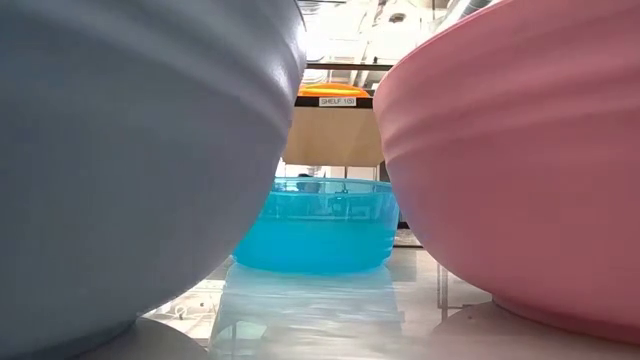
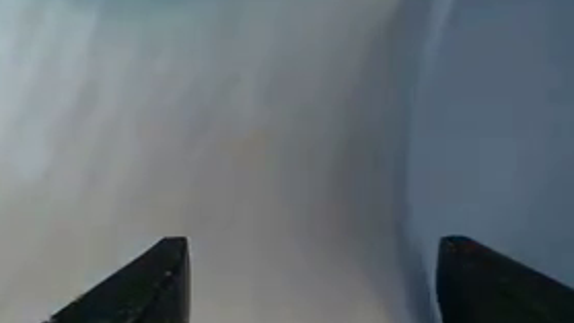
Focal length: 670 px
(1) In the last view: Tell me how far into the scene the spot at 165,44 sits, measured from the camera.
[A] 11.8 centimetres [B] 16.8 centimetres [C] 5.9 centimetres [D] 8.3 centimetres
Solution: B
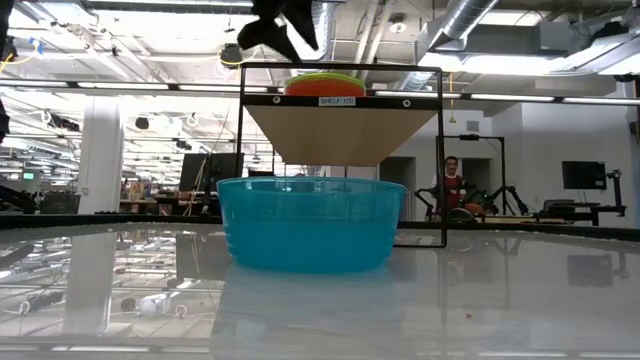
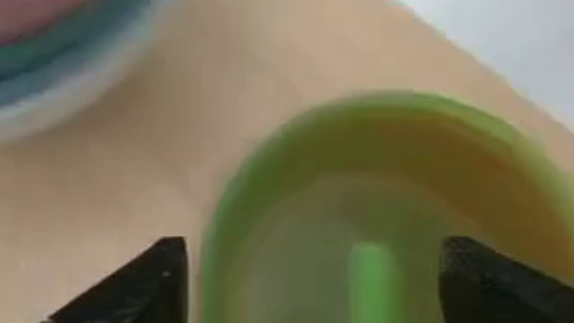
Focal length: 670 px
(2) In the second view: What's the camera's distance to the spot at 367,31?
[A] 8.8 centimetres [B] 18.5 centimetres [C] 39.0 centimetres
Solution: B
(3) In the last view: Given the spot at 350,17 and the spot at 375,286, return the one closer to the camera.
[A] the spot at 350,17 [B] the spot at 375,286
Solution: B
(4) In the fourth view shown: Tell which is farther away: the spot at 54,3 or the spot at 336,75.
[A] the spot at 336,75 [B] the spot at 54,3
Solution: A
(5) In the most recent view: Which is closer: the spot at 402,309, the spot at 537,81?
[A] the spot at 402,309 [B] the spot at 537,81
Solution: A
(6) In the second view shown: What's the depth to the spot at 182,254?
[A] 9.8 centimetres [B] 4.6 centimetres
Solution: A
